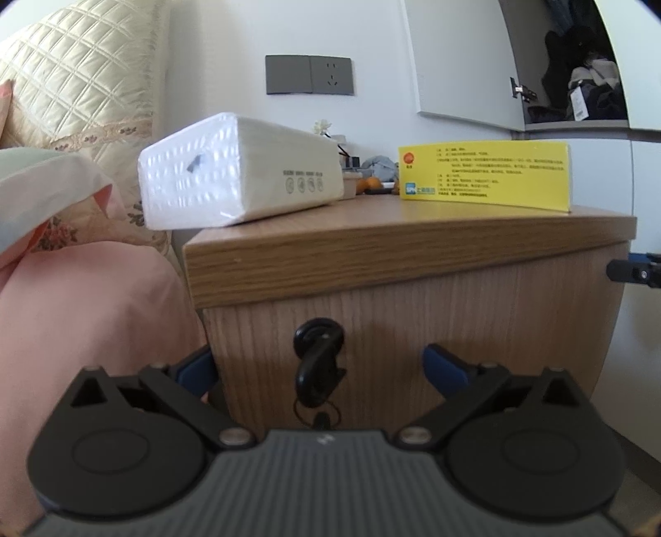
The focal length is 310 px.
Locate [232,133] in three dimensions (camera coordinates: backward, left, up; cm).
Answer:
(-13.4, 4.8, 7.0)

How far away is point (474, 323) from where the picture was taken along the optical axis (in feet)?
0.515

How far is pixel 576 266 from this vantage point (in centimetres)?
17.5

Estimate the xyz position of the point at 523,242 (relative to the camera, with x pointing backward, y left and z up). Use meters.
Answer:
(-0.145, -0.108, 0.018)

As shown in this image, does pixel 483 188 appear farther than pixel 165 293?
No

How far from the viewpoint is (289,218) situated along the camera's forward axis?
15.9 cm

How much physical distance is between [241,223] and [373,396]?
11.4cm

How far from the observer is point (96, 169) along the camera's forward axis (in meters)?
0.207

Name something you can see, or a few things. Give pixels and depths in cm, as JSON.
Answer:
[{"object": "grey socket plate", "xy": [310, 74], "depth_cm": 50.1}, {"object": "bed", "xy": [83, 298], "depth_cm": 16.5}, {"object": "white cabinet door", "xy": [459, 62], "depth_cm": 54.9}]

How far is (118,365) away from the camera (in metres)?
0.158

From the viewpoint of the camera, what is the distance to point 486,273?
5.89 inches

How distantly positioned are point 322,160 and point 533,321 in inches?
7.58

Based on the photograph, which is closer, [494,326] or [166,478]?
[166,478]

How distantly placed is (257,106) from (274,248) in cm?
50.2

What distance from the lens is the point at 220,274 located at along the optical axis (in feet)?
0.362

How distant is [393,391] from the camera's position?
0.152m

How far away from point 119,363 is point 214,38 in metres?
0.586

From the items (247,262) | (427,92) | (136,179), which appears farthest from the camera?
(427,92)
